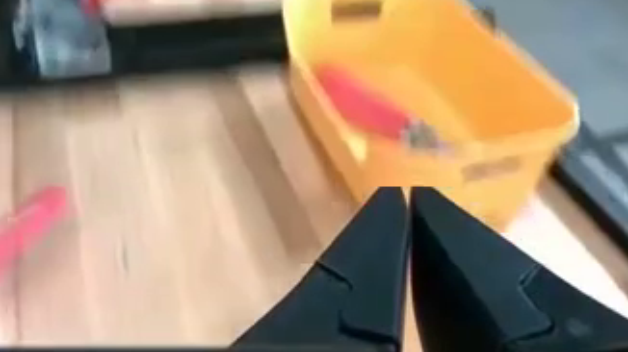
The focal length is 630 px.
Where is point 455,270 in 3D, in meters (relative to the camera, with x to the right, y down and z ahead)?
(0.017, 0.011, 0.077)

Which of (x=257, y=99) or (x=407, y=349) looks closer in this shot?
(x=407, y=349)

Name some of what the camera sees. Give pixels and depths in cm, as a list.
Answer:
- red-handled fork [363, 102]: 46.6 cm
- orange bin [418, 108]: 49.5 cm

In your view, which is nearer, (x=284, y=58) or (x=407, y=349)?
(x=407, y=349)

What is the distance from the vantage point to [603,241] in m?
0.408

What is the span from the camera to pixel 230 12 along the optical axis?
1.845ft

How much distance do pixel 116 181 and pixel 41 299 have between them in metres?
0.093

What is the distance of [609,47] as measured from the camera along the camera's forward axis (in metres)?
2.411

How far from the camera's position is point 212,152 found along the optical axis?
440mm

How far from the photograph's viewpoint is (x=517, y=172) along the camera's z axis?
37.5 cm

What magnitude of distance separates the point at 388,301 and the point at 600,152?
2.007 metres

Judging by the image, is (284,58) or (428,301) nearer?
(428,301)

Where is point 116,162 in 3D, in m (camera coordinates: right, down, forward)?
(-0.129, -0.010, 0.423)

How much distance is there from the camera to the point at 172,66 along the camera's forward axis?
499 millimetres

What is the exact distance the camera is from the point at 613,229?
405 mm

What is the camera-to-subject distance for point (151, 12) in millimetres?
557

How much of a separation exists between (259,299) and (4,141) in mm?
211
